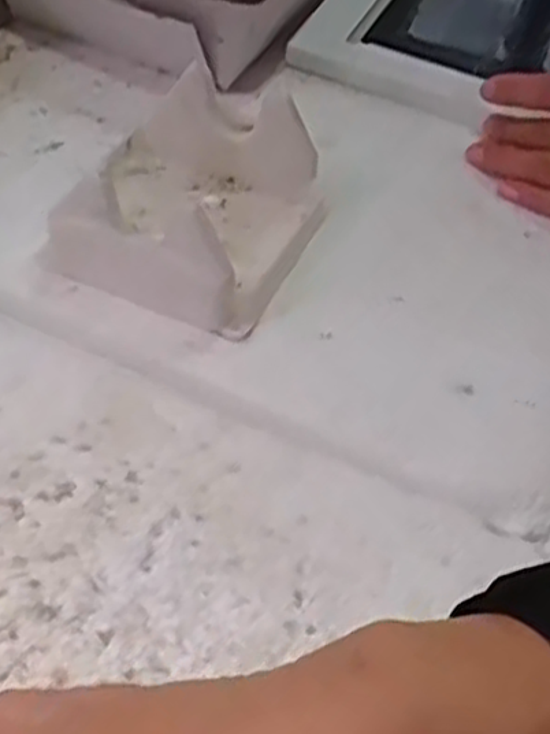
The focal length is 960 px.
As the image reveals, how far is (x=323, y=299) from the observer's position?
1.468 ft

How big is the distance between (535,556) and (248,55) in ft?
1.049

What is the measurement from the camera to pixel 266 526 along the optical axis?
0.365 metres

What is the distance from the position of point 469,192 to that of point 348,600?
0.838 ft

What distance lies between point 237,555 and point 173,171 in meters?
0.227

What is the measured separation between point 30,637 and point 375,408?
0.171 metres

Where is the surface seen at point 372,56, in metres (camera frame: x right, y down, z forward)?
(0.059, -0.186, 0.581)

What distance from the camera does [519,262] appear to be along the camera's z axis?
47.9 centimetres

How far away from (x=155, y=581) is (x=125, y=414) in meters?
0.077

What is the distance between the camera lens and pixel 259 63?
0.564m

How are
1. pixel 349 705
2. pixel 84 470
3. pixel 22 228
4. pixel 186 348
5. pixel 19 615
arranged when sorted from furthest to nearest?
pixel 22 228 > pixel 186 348 > pixel 84 470 > pixel 19 615 > pixel 349 705

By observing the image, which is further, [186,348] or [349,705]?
[186,348]

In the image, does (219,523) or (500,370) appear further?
(500,370)

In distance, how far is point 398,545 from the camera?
0.367m

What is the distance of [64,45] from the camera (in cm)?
58.6

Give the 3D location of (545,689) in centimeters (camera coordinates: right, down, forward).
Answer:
(6.4, 7.7, 22.7)

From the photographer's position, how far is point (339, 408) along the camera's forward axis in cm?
41.3

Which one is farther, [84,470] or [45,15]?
[45,15]

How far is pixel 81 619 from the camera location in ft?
1.096

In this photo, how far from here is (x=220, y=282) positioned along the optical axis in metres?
0.411

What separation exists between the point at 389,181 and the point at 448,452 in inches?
6.85

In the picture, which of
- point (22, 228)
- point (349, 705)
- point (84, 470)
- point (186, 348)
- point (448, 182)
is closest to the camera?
point (349, 705)

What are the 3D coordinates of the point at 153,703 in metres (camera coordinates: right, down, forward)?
(-0.031, 0.087, 0.244)
